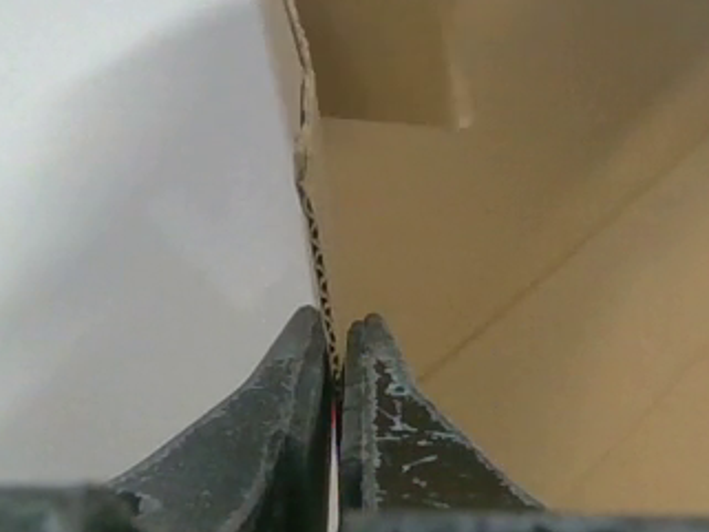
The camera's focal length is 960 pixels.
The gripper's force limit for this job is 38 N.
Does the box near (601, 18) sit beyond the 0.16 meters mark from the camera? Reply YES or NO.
YES

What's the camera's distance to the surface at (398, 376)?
0.116 meters

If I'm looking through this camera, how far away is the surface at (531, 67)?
0.287 meters

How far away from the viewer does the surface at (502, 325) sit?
0.338 meters

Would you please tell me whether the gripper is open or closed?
Nearly fully closed

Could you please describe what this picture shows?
A gripper with dark, scuffed fingers is at the edge of a brown corrugated cardboard box, with a plain white surface on the left.

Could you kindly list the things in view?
A cardboard box, a pair of dark gripper fingers and a white surface.

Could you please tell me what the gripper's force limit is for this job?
38 N

